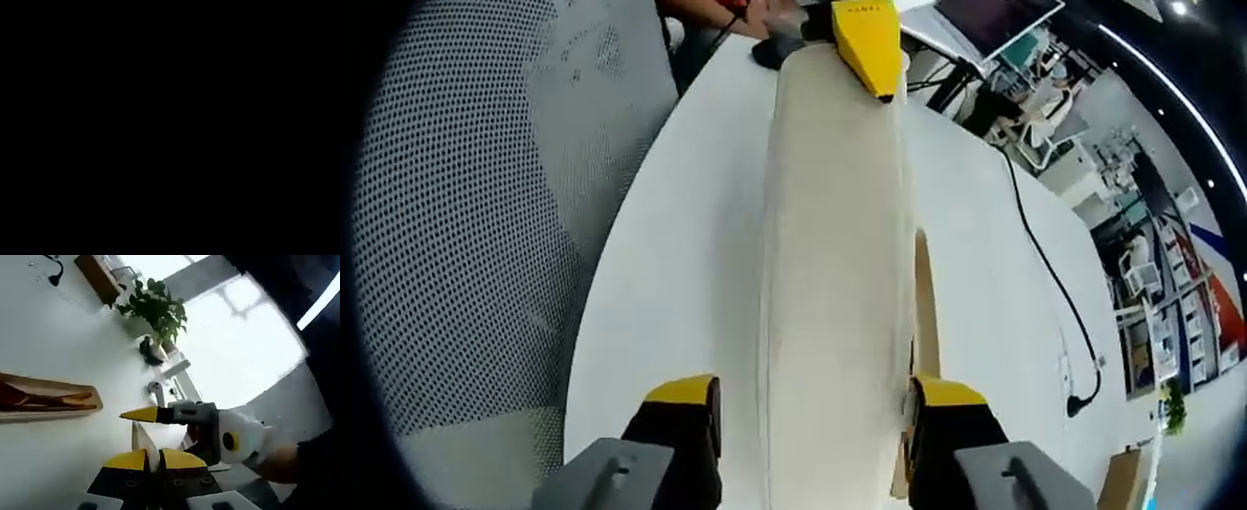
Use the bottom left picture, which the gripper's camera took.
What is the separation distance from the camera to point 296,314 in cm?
234.6

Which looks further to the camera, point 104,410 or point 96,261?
point 96,261

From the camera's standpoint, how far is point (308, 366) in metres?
2.276

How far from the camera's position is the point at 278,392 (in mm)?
2367

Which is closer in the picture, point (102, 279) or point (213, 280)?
point (102, 279)

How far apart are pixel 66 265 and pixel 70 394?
0.606m

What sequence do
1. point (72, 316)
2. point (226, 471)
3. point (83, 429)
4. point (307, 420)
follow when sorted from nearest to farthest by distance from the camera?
point (83, 429), point (72, 316), point (226, 471), point (307, 420)

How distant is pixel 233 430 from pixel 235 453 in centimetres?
3.0

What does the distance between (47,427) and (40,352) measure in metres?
0.137

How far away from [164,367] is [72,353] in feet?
3.566

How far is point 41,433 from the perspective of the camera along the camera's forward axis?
7.52 inches

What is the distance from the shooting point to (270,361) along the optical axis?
2448 mm

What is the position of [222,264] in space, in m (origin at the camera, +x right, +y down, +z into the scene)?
(0.983, -2.111, 2.739)

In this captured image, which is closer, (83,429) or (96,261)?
(83,429)

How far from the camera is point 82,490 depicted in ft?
0.661

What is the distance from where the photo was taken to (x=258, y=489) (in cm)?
31.2

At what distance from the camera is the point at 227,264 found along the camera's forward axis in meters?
2.715

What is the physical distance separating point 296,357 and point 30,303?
3.092 m

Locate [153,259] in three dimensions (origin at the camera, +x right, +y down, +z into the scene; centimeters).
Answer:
(-31.3, -249.5, 312.1)

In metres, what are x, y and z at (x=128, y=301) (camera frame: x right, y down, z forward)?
(-0.217, -0.425, 0.877)

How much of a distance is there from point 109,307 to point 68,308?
484 mm

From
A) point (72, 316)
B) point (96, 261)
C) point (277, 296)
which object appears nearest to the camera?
point (72, 316)

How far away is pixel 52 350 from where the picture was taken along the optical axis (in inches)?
11.47
